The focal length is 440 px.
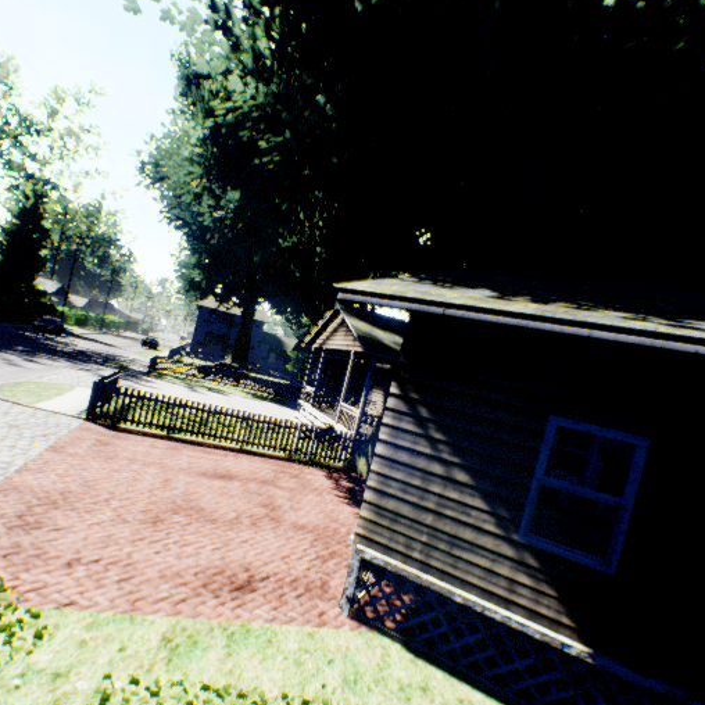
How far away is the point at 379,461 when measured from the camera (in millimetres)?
6403

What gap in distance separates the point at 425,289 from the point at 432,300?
1.00m

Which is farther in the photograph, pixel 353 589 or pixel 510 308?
pixel 353 589

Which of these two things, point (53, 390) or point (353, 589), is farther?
point (53, 390)

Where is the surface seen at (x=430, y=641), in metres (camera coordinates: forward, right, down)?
(6.22, 1.12, 4.18)

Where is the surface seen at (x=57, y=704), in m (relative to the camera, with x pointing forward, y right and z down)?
(3.57, -2.61, 3.12)

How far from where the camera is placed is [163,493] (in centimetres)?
910

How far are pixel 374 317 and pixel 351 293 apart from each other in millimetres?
16650

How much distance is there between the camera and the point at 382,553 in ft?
20.3

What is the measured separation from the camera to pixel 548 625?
5.23 metres

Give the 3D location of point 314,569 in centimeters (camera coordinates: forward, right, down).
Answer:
(745, -67, 379)

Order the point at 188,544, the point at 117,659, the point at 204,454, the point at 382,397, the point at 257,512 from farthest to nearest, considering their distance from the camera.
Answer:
the point at 382,397
the point at 204,454
the point at 257,512
the point at 188,544
the point at 117,659

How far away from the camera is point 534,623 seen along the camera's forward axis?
5.28 metres

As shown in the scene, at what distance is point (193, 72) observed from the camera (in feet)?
52.1

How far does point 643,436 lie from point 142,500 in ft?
27.6

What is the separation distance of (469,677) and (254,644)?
2796 millimetres

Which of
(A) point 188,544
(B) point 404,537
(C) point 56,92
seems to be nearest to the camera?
(B) point 404,537

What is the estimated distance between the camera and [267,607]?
594cm

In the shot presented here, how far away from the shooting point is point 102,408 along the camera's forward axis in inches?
538

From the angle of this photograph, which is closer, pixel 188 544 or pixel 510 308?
pixel 510 308

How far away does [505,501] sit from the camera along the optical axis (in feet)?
18.5

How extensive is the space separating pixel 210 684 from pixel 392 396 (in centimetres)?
407

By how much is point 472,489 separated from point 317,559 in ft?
11.9
